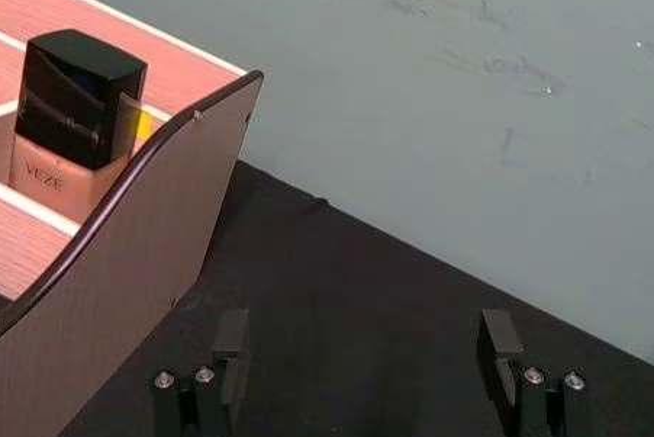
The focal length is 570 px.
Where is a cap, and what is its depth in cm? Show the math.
Pixel: (83, 83)
Endpoints: (69, 160), (90, 36)
Span in the image = sqrt((90 - 69)^2 + (160 - 36)^2) = 126 px
Actual span ≈ 4.9 cm
Depth = focal length * actual span / span in the image = 570 * 4.9 / 126 = 22.2 cm
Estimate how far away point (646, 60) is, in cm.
37.5
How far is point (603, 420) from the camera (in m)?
0.360
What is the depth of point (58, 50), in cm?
20.7
